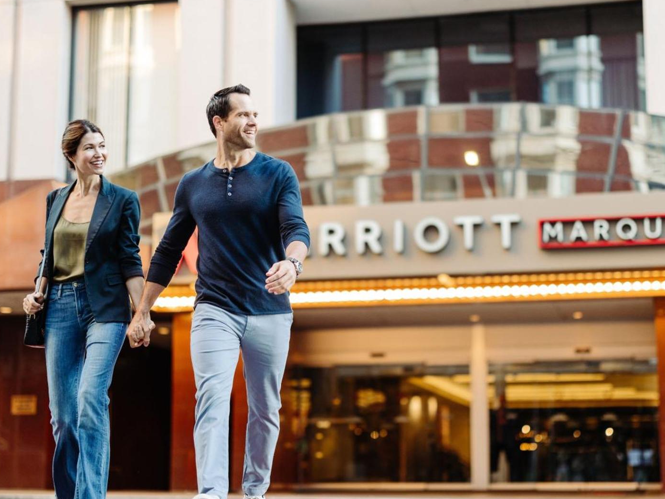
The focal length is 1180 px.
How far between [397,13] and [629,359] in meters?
6.99

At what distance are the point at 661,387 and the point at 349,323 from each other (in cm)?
519

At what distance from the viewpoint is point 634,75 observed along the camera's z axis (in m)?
18.8

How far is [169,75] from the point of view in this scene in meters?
20.1

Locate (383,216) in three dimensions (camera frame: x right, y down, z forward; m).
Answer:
(0.66, -0.43, 15.15)

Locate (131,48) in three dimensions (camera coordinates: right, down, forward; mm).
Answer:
(-3445, -3454, 20395)

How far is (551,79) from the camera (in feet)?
63.3

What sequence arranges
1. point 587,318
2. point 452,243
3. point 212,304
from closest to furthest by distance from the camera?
point 212,304 < point 452,243 < point 587,318

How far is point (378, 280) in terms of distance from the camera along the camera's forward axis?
621 inches

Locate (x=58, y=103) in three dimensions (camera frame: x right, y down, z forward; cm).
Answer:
(-461, -245, 1999)

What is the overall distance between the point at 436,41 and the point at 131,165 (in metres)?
5.55

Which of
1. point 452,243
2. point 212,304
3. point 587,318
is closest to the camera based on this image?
point 212,304

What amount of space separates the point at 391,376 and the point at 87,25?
26.5 feet

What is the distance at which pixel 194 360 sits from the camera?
5.34 meters

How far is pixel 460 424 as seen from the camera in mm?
18516

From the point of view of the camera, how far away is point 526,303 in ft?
57.3

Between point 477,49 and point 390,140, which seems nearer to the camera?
point 390,140

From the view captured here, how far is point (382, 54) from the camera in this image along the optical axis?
2030 cm

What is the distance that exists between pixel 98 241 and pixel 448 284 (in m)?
10.8

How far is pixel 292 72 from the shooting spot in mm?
19819

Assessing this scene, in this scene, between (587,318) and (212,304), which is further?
(587,318)

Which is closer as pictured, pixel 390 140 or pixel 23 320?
pixel 390 140

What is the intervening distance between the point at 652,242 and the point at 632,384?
4.31m
